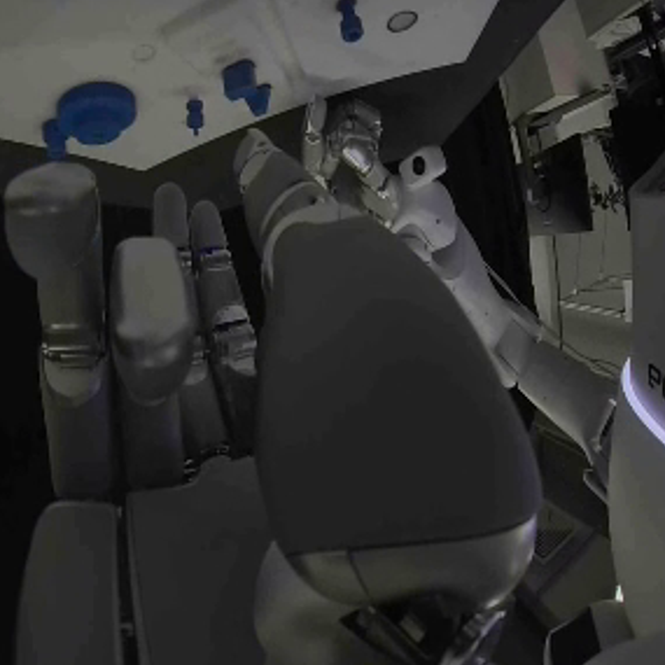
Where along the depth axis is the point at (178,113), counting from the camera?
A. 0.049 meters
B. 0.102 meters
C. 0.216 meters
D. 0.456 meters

C

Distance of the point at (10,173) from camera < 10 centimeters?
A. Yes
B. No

B

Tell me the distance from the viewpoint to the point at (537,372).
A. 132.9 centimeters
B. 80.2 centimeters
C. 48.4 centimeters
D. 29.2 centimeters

C

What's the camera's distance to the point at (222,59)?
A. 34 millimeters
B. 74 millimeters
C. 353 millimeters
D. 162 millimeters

D

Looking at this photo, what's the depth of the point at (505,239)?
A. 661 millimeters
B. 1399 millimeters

B

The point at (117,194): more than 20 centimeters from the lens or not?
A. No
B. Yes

B

